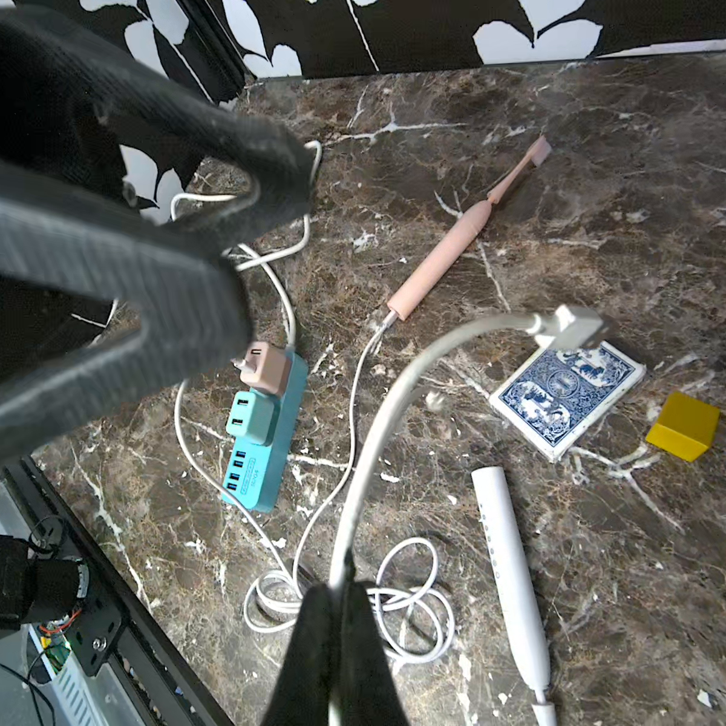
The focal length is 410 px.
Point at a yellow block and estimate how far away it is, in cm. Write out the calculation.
Position in the image: (682, 432)
Edges: (672, 453), (698, 400)
Span in pixels = sqrt((698 - 672)^2 + (453 - 400)^2) = 59 px
Real span: about 4.2 cm
Depth = focal length * real span / span in pixels = 410 * 4.2 / 59 = 29.2 cm
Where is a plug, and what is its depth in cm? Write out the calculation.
Position in the image: (251, 412)
Edges: (230, 409), (273, 422)
Span in pixels = sqrt((273 - 230)^2 + (422 - 409)^2) = 45 px
Real span: about 4.2 cm
Depth = focal length * real span / span in pixels = 410 * 4.2 / 45 = 38.3 cm
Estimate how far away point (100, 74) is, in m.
0.09
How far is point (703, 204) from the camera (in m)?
0.34
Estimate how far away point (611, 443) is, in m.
0.31
